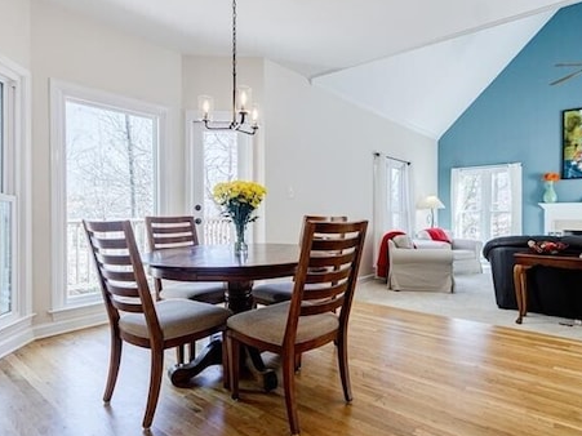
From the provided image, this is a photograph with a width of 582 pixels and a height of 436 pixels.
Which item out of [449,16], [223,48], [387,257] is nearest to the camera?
[449,16]

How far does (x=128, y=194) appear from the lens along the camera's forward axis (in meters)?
3.75

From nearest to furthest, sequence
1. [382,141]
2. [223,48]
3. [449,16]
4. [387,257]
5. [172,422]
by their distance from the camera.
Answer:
[172,422]
[449,16]
[223,48]
[387,257]
[382,141]

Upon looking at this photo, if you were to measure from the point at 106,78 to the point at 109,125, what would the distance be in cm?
42

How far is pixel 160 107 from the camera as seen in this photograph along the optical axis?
3.89m

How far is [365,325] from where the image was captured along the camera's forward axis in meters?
3.33

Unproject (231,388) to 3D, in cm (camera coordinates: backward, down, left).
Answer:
(-203, 92, 31)

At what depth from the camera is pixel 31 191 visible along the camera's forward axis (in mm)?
3081

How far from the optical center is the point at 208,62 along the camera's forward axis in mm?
4168

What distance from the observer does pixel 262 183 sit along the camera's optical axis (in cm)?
420

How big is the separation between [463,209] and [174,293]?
6.71 m

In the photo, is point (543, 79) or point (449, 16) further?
point (543, 79)

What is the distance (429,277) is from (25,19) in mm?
4754

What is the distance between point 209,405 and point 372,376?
3.18ft

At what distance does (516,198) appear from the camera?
6.87m

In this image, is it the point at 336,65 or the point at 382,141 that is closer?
the point at 336,65

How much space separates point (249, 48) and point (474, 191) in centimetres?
561

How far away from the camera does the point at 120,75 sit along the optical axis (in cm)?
364

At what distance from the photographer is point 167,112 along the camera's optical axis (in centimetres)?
395

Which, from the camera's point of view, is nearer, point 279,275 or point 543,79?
point 279,275

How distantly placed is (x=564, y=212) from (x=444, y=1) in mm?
4998

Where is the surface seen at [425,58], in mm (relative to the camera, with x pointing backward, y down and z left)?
(-5622, -2379, -2021)

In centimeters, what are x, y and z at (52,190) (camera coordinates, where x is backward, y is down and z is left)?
(-320, -22, 193)
